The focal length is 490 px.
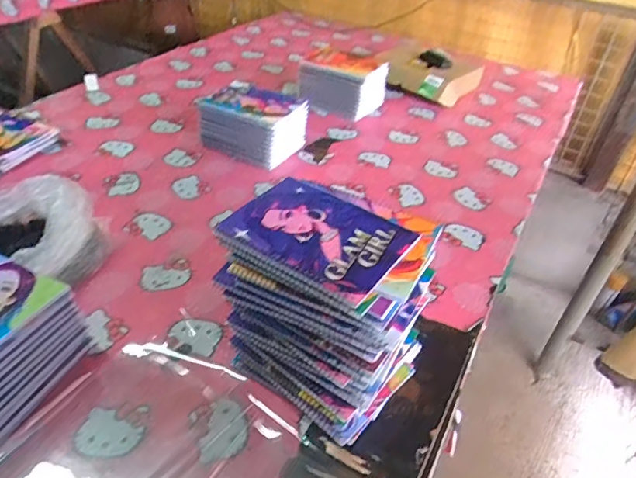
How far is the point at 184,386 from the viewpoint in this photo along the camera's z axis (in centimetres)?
65.2

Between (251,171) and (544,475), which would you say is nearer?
(251,171)

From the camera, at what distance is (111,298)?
2.538 ft

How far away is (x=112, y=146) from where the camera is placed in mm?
1149

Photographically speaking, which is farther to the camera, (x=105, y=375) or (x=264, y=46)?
(x=264, y=46)

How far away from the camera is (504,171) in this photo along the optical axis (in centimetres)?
124.2

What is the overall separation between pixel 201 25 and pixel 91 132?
4.802 feet

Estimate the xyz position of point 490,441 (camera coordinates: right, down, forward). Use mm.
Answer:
(581, 683, 1643)

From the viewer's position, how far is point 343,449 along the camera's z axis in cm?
60.1

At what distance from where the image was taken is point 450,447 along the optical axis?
2.607ft

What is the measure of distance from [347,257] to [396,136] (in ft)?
2.69

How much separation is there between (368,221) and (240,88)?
28.00 inches

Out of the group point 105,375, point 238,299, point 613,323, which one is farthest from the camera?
point 613,323

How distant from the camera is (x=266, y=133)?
104.2 cm

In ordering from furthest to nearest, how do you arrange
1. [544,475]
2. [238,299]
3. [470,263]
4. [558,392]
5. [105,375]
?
[558,392] → [544,475] → [470,263] → [105,375] → [238,299]

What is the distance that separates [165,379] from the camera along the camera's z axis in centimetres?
65.9

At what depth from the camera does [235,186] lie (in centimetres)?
104.7

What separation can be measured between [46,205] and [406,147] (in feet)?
2.72

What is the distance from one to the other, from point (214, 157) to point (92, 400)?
0.63 m

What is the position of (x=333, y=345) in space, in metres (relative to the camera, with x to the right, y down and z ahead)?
(0.018, 0.121, 0.552)

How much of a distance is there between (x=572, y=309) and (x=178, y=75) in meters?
1.90

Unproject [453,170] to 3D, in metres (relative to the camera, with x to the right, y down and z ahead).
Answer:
(0.324, -0.164, 1.167)

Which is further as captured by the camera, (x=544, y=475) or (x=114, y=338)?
(x=544, y=475)
